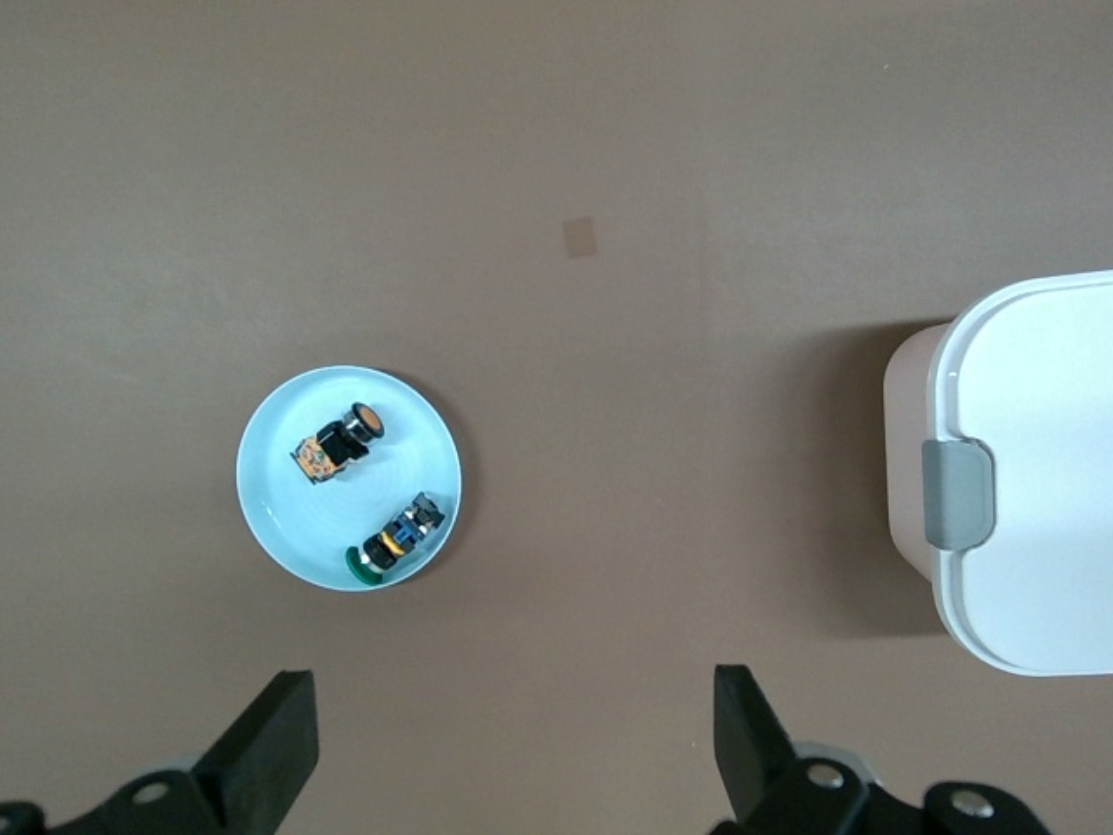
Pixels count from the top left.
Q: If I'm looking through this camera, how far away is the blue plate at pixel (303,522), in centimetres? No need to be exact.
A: 57cm
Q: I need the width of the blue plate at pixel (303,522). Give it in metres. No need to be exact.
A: 0.19m
